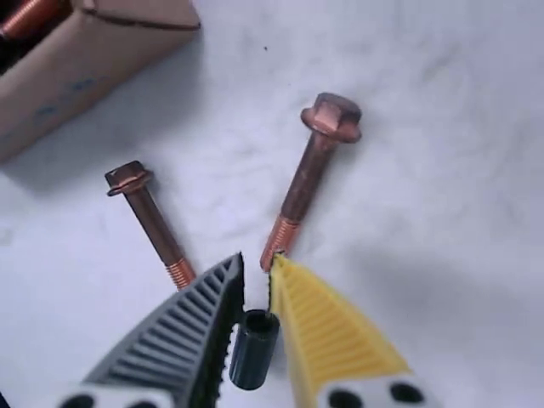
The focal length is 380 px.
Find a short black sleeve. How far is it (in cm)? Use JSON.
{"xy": [253, 349], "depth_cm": 16.4}
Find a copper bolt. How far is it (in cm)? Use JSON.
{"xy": [311, 184], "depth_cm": 13.6}
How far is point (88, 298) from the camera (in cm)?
22.0
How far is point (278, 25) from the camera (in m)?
0.128
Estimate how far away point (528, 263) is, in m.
0.125
